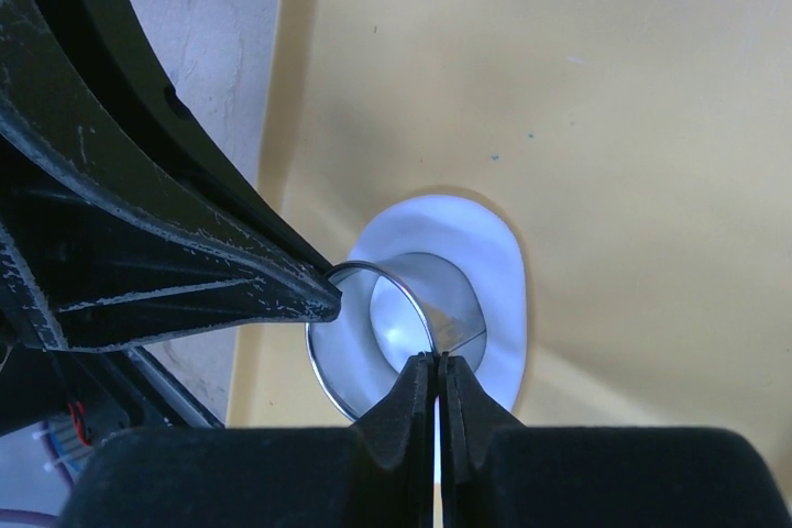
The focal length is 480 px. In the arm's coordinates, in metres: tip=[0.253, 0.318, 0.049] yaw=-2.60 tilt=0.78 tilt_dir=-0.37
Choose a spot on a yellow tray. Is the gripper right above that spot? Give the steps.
Yellow tray: pixel (671, 132)
Going straight down, the gripper lands at: (478, 330)
Error right in the picture ~ 0.055 m
Error up in the picture ~ 0.067 m
Picture right, in the arm's axes = (cos(yaw), sin(yaw)) = (cos(-2.60), sin(-2.60)) = (-0.857, -0.516)
Picture up, in the arm's axes = (-sin(yaw), cos(yaw)) = (0.516, -0.857)
Move = error right * picture right + error up * picture up = 0.055 * (-0.857, -0.516) + 0.067 * (0.516, -0.857) = (-0.013, -0.086) m
Goal = tip + move = (0.253, 0.318) + (-0.013, -0.086) = (0.240, 0.232) m
Length of the move = sqrt((-0.013)**2 + (-0.086)**2) = 0.087 m
Lined up (within 0.02 m)? 0.087 >= 0.02, so no
